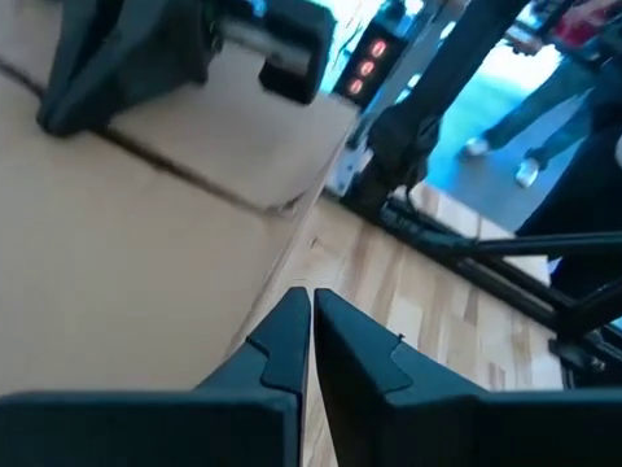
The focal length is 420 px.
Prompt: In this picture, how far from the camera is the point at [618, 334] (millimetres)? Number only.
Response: 686

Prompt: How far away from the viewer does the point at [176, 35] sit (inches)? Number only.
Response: 7.1

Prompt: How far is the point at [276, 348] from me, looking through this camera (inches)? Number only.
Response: 2.8

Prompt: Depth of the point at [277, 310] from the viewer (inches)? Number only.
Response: 3.5

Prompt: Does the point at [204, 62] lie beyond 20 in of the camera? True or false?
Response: false

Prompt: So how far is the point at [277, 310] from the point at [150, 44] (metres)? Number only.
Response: 0.148

